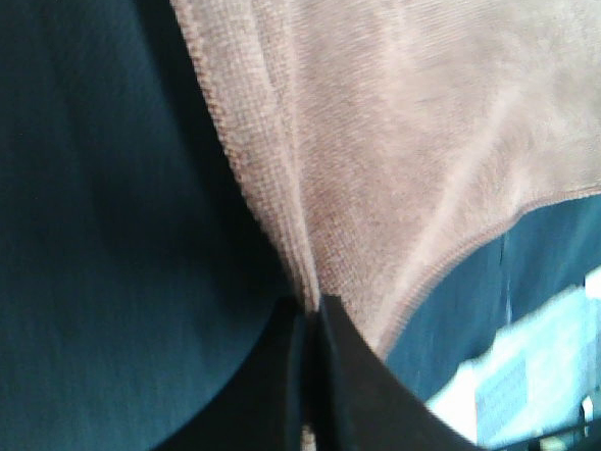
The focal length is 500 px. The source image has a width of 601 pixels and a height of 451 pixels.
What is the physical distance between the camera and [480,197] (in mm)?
200

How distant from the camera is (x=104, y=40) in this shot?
0.12 meters

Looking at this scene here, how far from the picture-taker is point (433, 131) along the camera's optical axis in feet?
0.59

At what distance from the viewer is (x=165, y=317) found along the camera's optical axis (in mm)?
138

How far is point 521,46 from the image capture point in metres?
0.21

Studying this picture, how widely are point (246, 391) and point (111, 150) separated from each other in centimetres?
7.0

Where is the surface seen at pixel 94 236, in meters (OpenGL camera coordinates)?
(-0.049, -0.002, -0.123)

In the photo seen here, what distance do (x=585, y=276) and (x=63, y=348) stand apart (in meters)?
0.28

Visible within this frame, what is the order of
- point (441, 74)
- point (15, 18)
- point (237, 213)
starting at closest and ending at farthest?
1. point (15, 18)
2. point (237, 213)
3. point (441, 74)

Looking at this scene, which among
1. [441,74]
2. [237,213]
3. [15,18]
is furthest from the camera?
[441,74]

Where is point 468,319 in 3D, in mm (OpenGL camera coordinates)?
(75, -42, -227)

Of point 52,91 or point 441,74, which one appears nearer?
point 52,91

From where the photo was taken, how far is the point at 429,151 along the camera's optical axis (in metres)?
0.18

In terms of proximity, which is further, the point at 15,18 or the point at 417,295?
the point at 417,295

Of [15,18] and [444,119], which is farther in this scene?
[444,119]

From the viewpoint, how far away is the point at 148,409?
0.14 meters

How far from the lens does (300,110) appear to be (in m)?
0.15

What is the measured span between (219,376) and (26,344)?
54mm

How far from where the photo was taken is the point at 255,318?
0.511ft

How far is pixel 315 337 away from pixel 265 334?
1.0 cm

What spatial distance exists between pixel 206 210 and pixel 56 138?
0.135ft

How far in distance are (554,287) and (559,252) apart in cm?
1.9

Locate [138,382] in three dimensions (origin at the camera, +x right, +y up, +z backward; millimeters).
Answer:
(-43, -41, -137)
